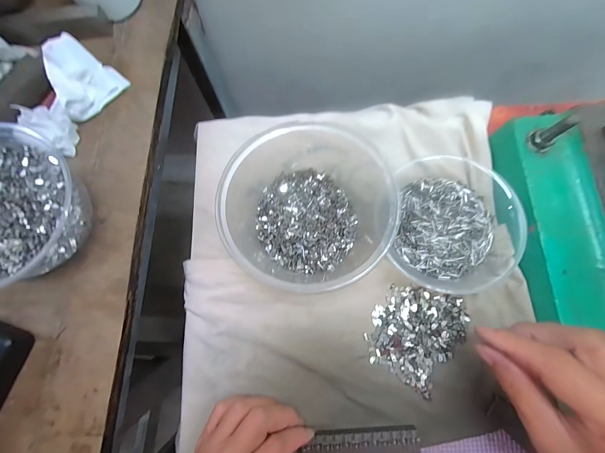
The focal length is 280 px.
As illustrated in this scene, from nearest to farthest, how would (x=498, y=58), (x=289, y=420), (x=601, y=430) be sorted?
(x=601, y=430)
(x=289, y=420)
(x=498, y=58)

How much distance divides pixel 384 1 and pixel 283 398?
0.61 meters

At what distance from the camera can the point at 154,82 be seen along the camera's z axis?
292mm

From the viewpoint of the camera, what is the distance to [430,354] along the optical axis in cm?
25.1

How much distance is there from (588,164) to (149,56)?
1.416ft

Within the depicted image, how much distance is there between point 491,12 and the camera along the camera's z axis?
1.477ft

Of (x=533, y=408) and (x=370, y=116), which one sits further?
(x=370, y=116)

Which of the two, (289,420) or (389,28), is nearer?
(289,420)

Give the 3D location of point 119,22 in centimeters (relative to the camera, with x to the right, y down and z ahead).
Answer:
(-20.6, -23.0, 31.1)

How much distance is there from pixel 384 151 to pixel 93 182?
0.979ft

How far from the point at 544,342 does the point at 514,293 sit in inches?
3.39

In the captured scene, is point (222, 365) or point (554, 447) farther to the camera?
point (222, 365)

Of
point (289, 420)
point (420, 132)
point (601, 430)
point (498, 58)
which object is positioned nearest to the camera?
point (601, 430)

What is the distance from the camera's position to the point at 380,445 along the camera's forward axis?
9.13 inches

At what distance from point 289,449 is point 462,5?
650 millimetres

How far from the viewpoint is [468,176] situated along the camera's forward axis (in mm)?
288

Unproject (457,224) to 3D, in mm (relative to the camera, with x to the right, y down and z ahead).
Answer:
(144, -1, 261)

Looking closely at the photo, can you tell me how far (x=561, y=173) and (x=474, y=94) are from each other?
363mm

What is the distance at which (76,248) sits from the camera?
0.799ft

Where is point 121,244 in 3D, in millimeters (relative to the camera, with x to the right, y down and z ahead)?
(-173, 17, 263)

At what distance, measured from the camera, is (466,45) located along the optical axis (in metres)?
0.49

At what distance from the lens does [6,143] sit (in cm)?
22.9

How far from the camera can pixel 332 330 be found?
26.2cm
